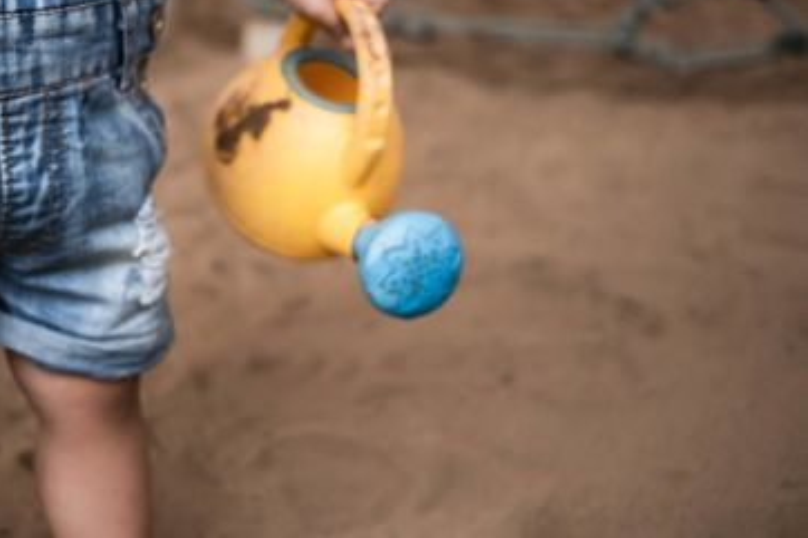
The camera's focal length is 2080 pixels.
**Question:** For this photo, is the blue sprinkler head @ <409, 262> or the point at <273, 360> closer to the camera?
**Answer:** the blue sprinkler head @ <409, 262>

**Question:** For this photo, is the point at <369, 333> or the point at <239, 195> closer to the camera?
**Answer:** the point at <239, 195>

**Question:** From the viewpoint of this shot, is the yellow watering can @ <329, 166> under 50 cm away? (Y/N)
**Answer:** N

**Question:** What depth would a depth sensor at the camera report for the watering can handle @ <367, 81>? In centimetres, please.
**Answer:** 109.3 cm

